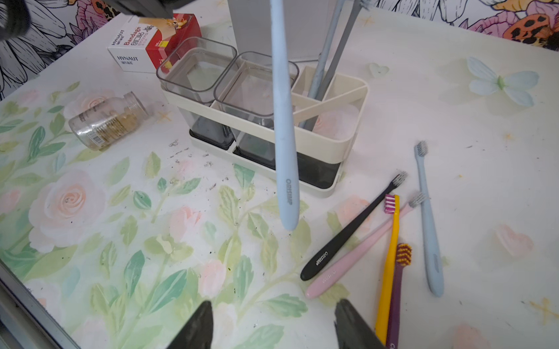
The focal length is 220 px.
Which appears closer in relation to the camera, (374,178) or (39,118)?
(374,178)

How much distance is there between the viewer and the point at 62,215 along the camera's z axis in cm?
30.0

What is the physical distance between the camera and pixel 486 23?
0.443 meters

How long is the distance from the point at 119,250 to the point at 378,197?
1.105 ft

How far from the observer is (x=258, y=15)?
350 mm

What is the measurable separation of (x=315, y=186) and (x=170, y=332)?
224mm

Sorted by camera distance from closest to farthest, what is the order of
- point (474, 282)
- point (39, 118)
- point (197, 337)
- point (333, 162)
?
point (197, 337)
point (333, 162)
point (474, 282)
point (39, 118)

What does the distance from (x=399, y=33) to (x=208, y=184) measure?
0.450 m

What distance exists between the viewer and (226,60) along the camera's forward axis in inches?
11.05

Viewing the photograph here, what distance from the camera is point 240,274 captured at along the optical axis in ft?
0.844

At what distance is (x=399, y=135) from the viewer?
13.34 inches

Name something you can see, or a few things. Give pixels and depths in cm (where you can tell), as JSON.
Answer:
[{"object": "pale blue plastic toothbrush", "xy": [282, 112]}, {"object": "red-and-white bandage box", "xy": [154, 43], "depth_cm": 39.2}, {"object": "silver metal case", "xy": [307, 25], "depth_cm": 36.9}, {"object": "clear pill bottle", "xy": [106, 122]}, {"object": "floral table mat", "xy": [116, 250], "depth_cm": 27.5}, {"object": "cream-white oblong toothbrush holder", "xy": [335, 135]}]

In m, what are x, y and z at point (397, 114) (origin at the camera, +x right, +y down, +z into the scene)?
(0.185, -0.087, 0.358)

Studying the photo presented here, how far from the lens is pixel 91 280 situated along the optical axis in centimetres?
26.0

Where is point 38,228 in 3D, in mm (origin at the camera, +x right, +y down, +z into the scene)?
(-329, 69, 292)

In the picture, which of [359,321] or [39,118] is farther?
[39,118]

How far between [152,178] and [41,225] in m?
0.156

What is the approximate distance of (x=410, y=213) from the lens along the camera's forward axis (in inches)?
11.21
